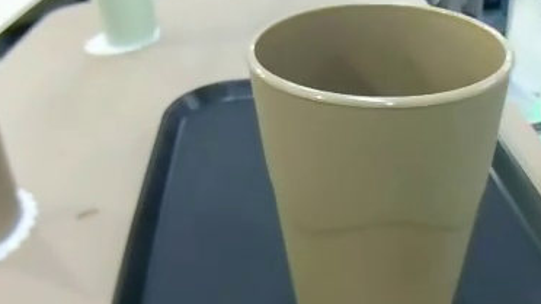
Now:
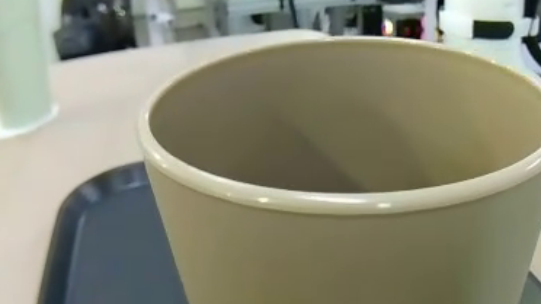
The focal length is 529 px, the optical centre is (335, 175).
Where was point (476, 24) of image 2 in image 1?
out of view
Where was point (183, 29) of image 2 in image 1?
out of view
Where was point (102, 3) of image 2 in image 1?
out of view
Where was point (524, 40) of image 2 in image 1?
out of view
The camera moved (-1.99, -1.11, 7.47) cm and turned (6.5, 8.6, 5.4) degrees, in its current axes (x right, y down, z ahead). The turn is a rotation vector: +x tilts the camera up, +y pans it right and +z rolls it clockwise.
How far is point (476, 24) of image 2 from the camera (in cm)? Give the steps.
Match in image 1: out of view, so can't triangulate
Depth ≈ 63.1 cm
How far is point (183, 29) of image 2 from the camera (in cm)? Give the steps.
Match in image 1: out of view, so can't triangulate
Depth ≈ 213.0 cm
